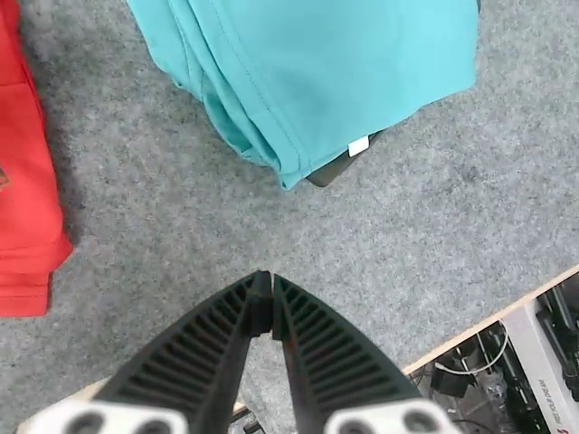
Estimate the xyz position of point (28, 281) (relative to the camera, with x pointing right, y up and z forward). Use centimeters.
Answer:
(-15.2, -3.6, 23.1)

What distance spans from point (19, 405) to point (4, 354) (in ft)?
0.104

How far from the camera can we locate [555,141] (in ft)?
1.013

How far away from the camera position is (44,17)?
229 mm

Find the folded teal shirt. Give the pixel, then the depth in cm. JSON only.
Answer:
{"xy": [317, 63], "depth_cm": 22.2}

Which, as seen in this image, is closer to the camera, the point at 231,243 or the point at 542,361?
the point at 231,243

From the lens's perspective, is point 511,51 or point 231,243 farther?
point 511,51

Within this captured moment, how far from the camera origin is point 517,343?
1098mm

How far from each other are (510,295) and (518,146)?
112 mm

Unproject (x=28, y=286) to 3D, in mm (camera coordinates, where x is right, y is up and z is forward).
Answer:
(-152, -39, 230)

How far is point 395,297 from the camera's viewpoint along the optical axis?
287 millimetres

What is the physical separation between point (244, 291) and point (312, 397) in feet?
0.161

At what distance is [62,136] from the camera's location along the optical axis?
0.770 ft

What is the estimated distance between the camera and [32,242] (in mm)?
226

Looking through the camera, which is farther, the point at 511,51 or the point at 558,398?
the point at 558,398

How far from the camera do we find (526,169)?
30.5cm

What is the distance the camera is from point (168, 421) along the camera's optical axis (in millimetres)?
71

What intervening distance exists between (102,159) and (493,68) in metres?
0.270
